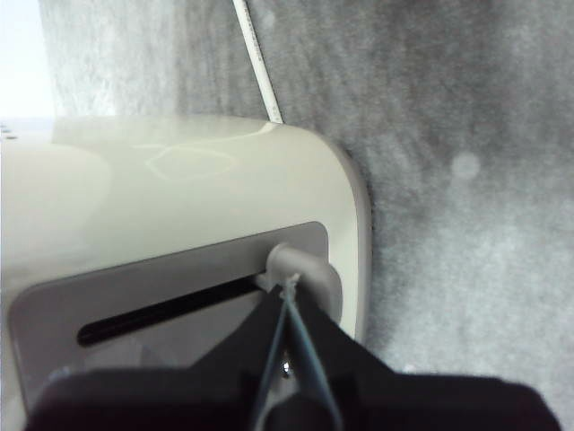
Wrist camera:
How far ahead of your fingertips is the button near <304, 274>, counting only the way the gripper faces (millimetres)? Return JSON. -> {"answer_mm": 13}
